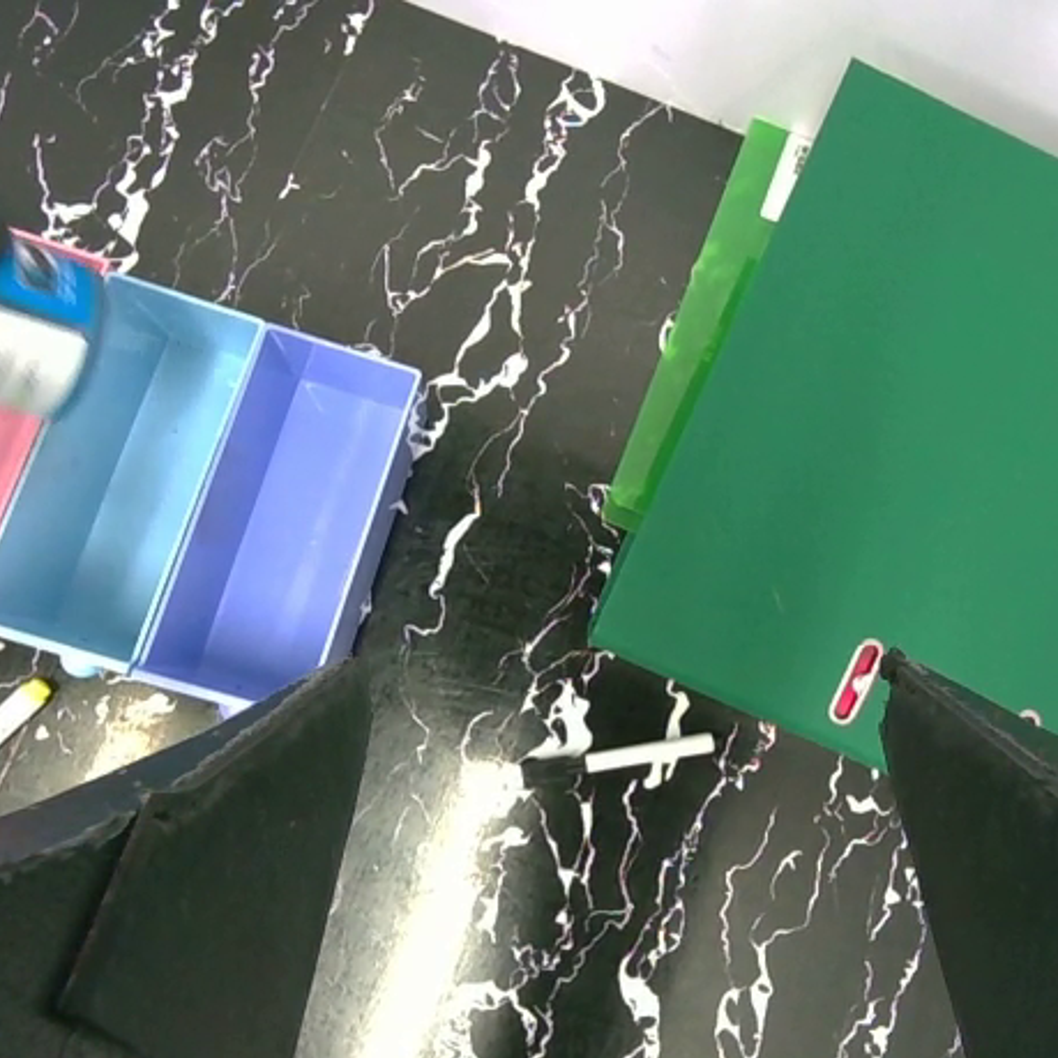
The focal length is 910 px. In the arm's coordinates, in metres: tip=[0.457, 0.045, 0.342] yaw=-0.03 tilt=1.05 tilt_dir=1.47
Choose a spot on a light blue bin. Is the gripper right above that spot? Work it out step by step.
Light blue bin: at (74, 577)
Where the gripper would land: (552, 712)
Offset right in the image: about -0.239 m
Offset up in the image: about 0.067 m
Image right, in the arm's axes = (cos(yaw), sin(yaw)) = (cos(-0.03), sin(-0.03)) = (1.000, -0.030)
Image up, in the arm's axes = (-sin(yaw), cos(yaw)) = (0.030, 1.000)
Move = offset right * image right + offset up * image up = -0.239 * (1.000, -0.030) + 0.067 * (0.030, 1.000) = (-0.237, 0.074) m
New position = tip + move = (0.457, 0.045) + (-0.237, 0.074) = (0.220, 0.119) m
Length of the move = sqrt((-0.237)^2 + 0.074^2) = 0.248 m
Lined up (within 0.02 m)? 0.248 >= 0.02, so no
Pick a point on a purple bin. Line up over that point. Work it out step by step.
Purple bin: at (280, 558)
Where the gripper would land: (552, 712)
Offset right in the image: about -0.140 m
Offset up in the image: about 0.078 m
Image right, in the arm's axes = (cos(yaw), sin(yaw)) = (cos(-0.03), sin(-0.03)) = (1.000, -0.030)
Image up, in the arm's axes = (-sin(yaw), cos(yaw)) = (0.030, 1.000)
Move = offset right * image right + offset up * image up = -0.140 * (1.000, -0.030) + 0.078 * (0.030, 1.000) = (-0.138, 0.082) m
New position = tip + move = (0.457, 0.045) + (-0.138, 0.082) = (0.319, 0.127) m
Length of the move = sqrt((-0.138)^2 + 0.082^2) = 0.161 m
Lined up before the move (within 0.02 m)? 0.161 >= 0.02, so no
